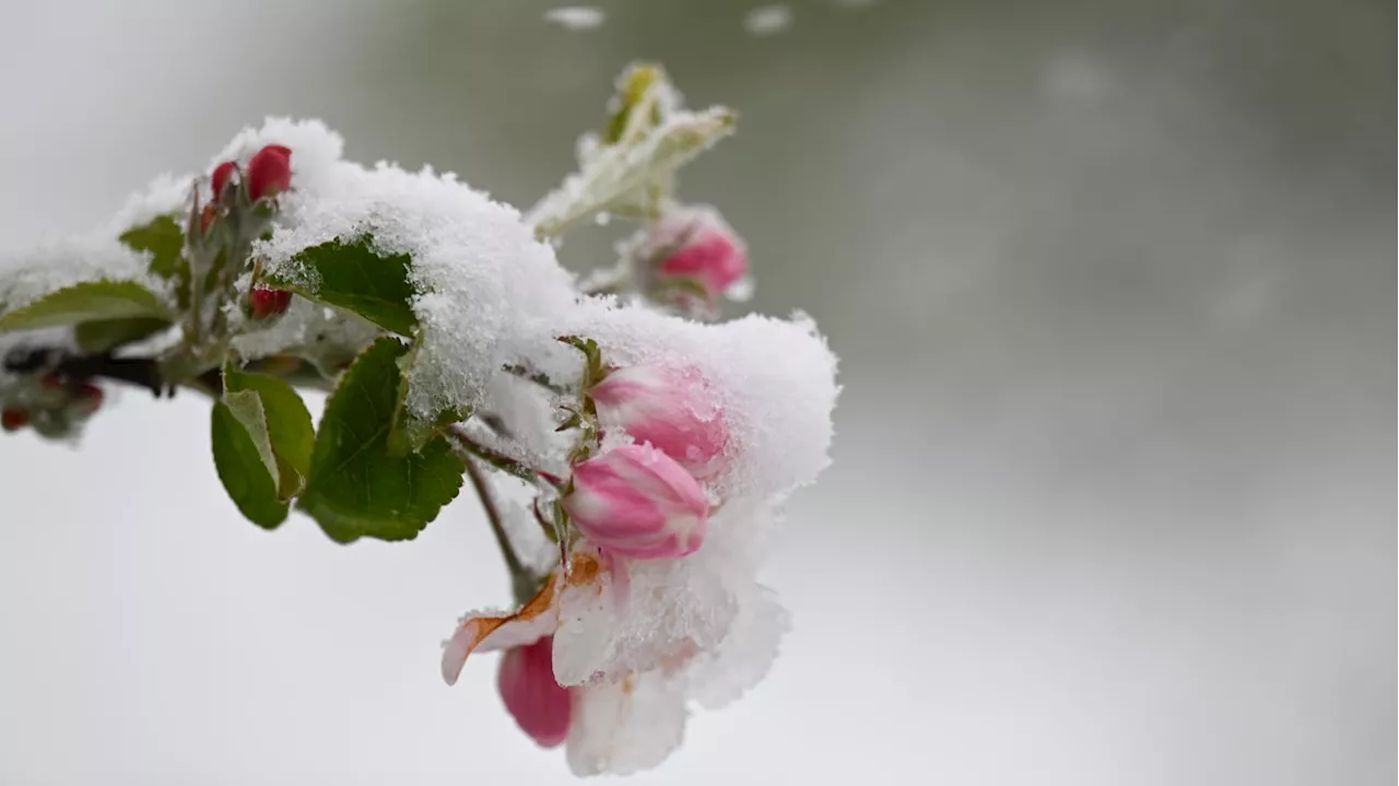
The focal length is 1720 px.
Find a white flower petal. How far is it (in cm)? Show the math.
Pixel: (585, 619)
Edges: (575, 684), (594, 549)
Span in pixels = √((594 - 575)² + (684 - 549)²) = 136 px
Physical span ≈ 1.5 cm
Distance from the camera = focal length × physical span / span in pixels = 1720 × 1.5 / 136 = 19.0 cm
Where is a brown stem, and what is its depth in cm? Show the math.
Pixel: (494, 456)
Edges: (446, 431), (545, 477)
Span in pixels = √((545 - 446)² + (477 - 431)²) = 109 px
Physical span ≈ 1.3 cm
Distance from the camera = focal length × physical span / span in pixels = 1720 × 1.3 / 109 = 20.5 cm
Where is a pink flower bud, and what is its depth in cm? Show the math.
Pixel: (638, 504)
Edges: (574, 483), (705, 525)
Span in pixels = √((705 - 574)² + (525 - 483)²) = 138 px
Physical span ≈ 1.5 cm
Distance from the camera = focal length × physical span / span in pixels = 1720 × 1.5 / 138 = 18.7 cm
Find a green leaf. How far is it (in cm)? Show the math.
Pixel: (367, 459)
Edges: (365, 350), (383, 539)
Span in pixels = √((383 - 365)² + (539 - 350)²) = 190 px
Physical span ≈ 2.1 cm
Distance from the camera = focal length × physical span / span in pixels = 1720 × 2.1 / 190 = 19.0 cm
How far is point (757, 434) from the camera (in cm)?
19.1
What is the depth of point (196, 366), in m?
0.226
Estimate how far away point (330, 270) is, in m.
0.190
